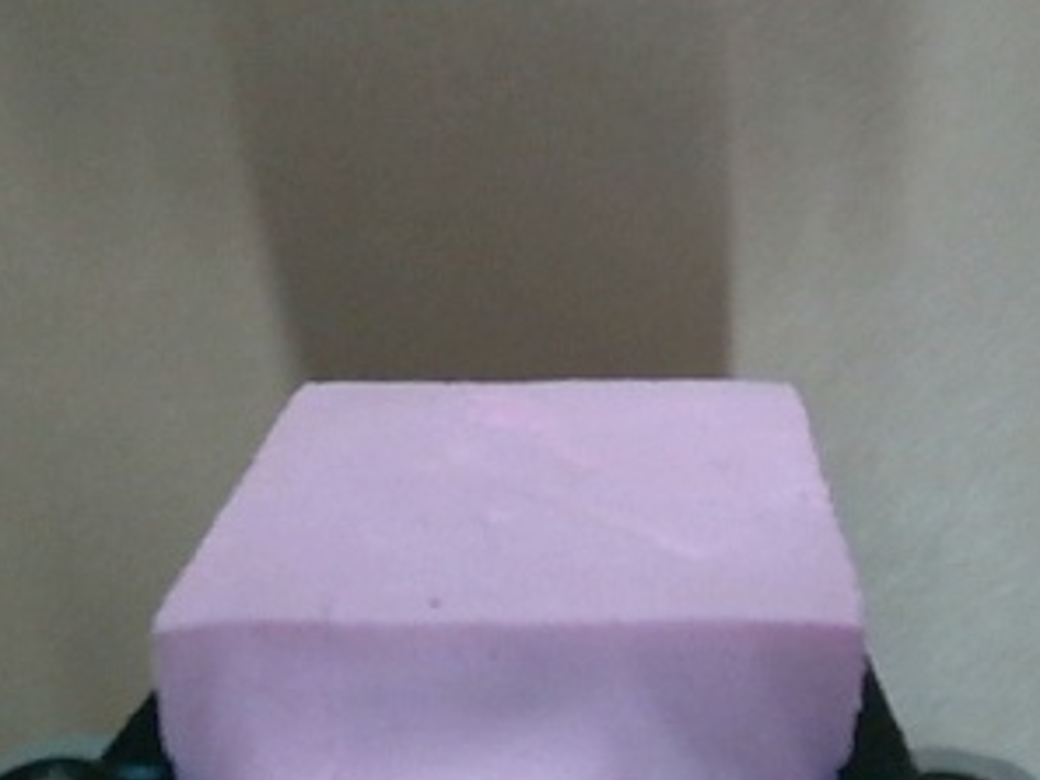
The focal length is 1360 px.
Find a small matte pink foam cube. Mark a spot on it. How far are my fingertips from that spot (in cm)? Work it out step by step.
Where the fingertips would meet: pixel (535, 712), depth ~ 16.4 cm
Small matte pink foam cube: pixel (512, 648), depth ~ 11.8 cm
Ahead = object depth - fingertip depth = 11.8 - 16.4 = -4.6 cm
Right of the fingertips ~ 0.1 cm
Down from the fingertips ~ -2.3 cm
Total distance = sqrt(ahead**2 + right**2 + down**2) = sqrt((-4.6)**2 + 0.1**2 + (-2.3)**2) = 5.1 cm
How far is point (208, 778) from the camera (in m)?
0.120
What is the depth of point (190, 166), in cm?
21.5
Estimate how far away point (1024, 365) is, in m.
0.211
